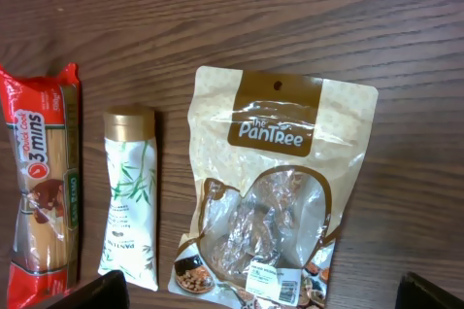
If the small white label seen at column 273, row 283 moves to the left, does it get farther from the gripper? True or false? -> False.
Which side of the image would the red spaghetti packet move toward on its way to the brown PanTree pouch, the left or the right? -> Right.
Which side of the gripper jaws is the gold cap seen at column 128, row 120 on in the image, right or left? -> Left.
To place the gold cap seen at column 128, row 120 at the small white label, would a person move it down or up in the picture? -> Down.
Ignoring left and right, is the small white label up or down from the red spaghetti packet in the picture? -> Down.
With respect to the picture, does the brown PanTree pouch head down or up to reach the small white label? -> Down.
